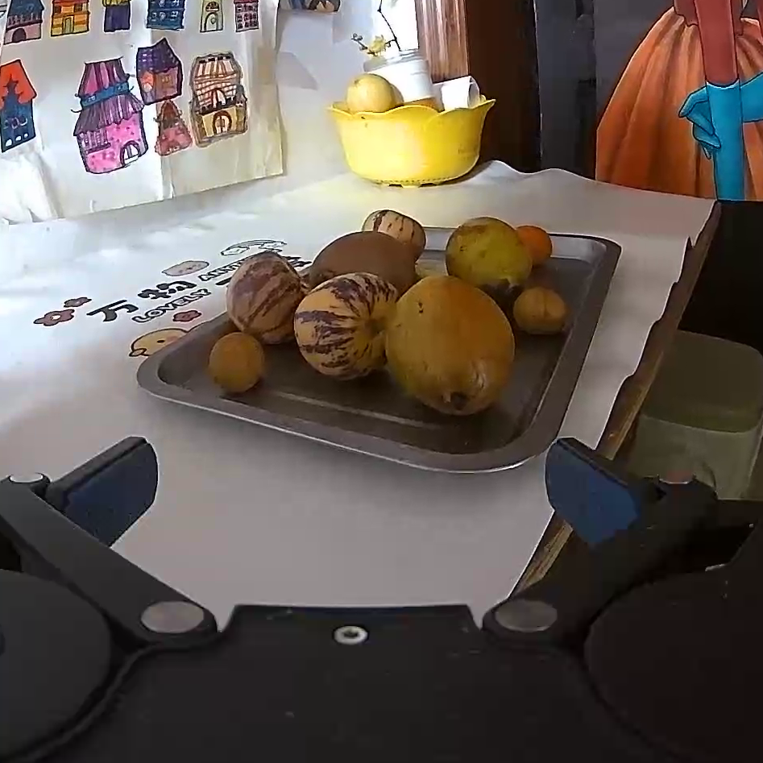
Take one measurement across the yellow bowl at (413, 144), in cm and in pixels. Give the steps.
Physical size: about 16.4 cm
Opposite edges: (343, 145), (480, 142)
Size in the image = sqrt((480 - 343)^2 + (145 - 142)^2) = 137 px
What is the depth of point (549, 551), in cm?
18.1
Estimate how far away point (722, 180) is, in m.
0.92
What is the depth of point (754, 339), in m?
1.03
